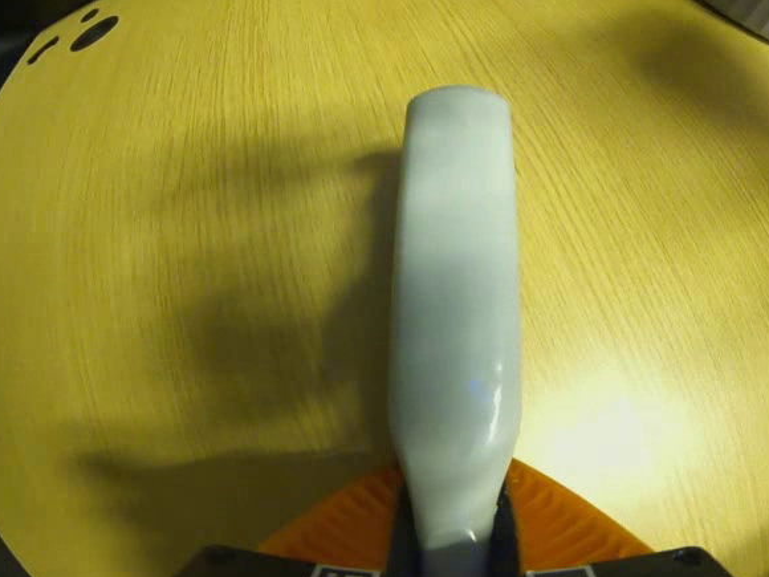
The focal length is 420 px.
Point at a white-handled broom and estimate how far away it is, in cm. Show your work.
Location: (454, 291)
Edges: (390, 413), (520, 413)
Size in pixels = 520 - 390 = 130 px
Real size ≈ 3.5 cm
Depth = focal length · real size / size in pixels = 420 · 3.5 / 130 = 11.3 cm
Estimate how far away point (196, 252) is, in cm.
16.6
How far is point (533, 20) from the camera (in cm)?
21.9
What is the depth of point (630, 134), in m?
0.191
